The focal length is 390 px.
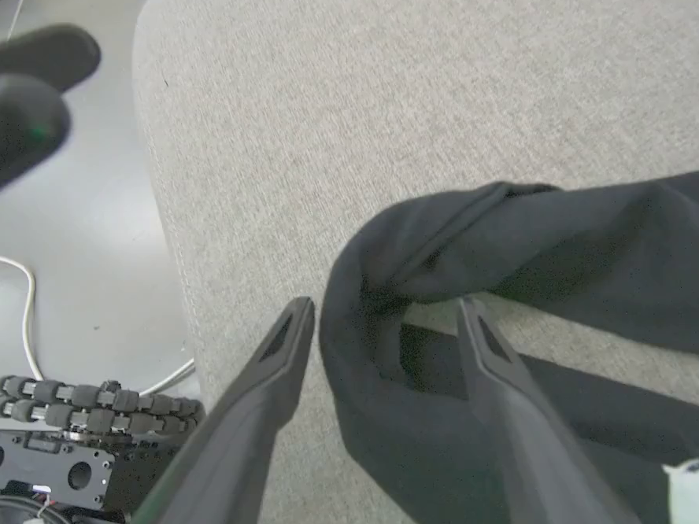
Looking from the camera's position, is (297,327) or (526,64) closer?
(297,327)

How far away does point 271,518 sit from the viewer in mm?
150

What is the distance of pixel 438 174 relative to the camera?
167mm

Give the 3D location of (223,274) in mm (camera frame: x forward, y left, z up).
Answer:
(194, 61, -6)

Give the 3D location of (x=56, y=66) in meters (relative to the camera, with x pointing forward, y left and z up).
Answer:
(0.084, 0.061, 0.041)

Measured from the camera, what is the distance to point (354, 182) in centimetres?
18.0

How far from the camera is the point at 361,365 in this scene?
12.4 centimetres

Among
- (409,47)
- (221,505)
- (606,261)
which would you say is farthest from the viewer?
(409,47)

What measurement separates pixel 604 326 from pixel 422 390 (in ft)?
0.221

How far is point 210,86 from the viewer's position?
242 millimetres

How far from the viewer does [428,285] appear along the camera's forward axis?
12.0 centimetres

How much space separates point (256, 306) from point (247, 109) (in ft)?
0.375

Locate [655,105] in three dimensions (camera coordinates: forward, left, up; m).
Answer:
(0.153, -0.132, 0.068)

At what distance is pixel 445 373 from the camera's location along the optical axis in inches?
5.32

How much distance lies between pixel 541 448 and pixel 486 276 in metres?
0.061

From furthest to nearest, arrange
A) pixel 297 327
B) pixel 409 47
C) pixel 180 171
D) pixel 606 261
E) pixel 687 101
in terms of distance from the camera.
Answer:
pixel 180 171, pixel 409 47, pixel 687 101, pixel 606 261, pixel 297 327

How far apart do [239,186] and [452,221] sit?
13.2cm

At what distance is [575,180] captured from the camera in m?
0.149

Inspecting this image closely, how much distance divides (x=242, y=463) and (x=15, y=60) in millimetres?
89

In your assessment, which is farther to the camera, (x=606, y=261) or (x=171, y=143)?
(x=171, y=143)

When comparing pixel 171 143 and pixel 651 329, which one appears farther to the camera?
pixel 171 143

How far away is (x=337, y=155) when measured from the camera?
0.620 feet

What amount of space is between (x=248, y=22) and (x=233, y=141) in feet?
0.306
